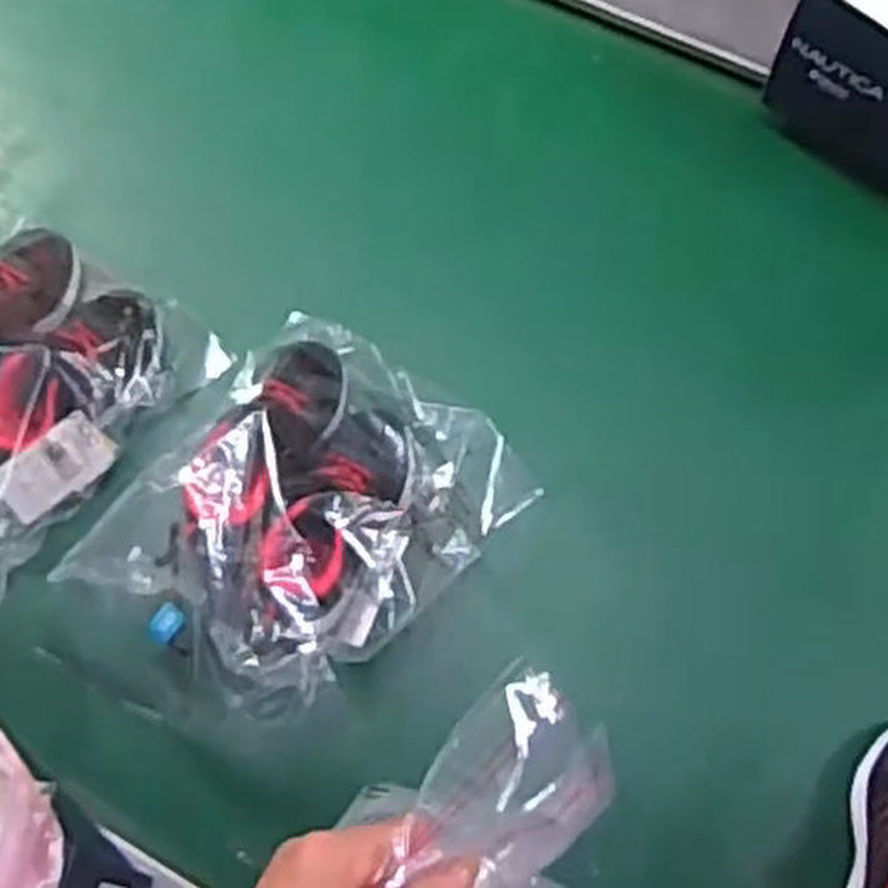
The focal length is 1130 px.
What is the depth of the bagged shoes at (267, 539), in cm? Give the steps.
Edges: (127, 660), (410, 377)
Actual span ≈ 27.4 cm
Apparent span = sqrt((410 - 127)^2 + (660 - 377)^2) = 400 px
Depth = focal length * actual span / apparent span = 1130 * 27.4 / 400 = 77.4 cm
